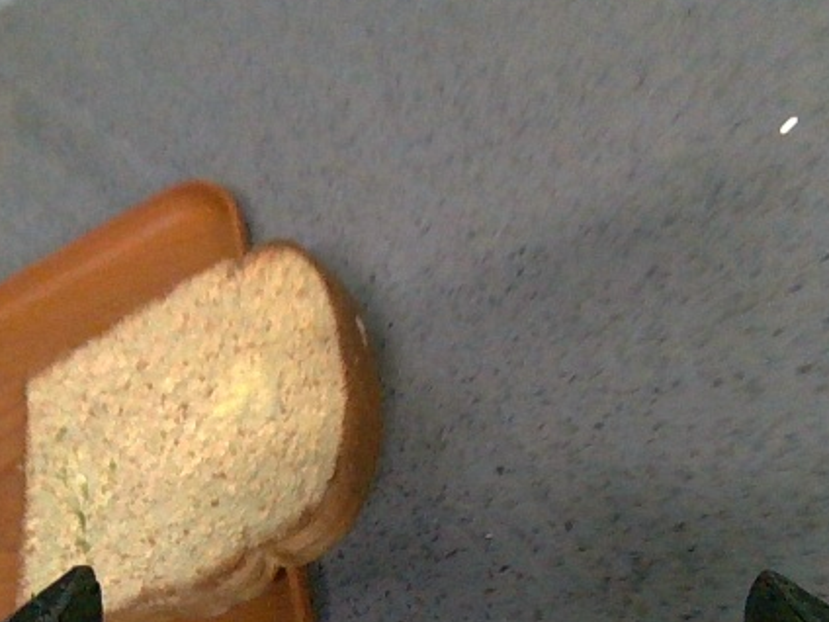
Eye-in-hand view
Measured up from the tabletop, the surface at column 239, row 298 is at 35 mm.
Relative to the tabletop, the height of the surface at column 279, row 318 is 36 mm.
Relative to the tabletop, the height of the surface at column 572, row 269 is 0 mm.
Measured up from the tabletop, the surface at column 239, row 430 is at 34 mm.
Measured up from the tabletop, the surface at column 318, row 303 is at 38 mm.
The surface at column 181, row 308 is 32 mm above the tabletop.
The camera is 209 mm above the tabletop.
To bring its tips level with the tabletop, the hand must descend 115 mm.
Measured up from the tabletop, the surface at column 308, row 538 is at 32 mm.
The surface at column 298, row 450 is 36 mm above the tabletop.
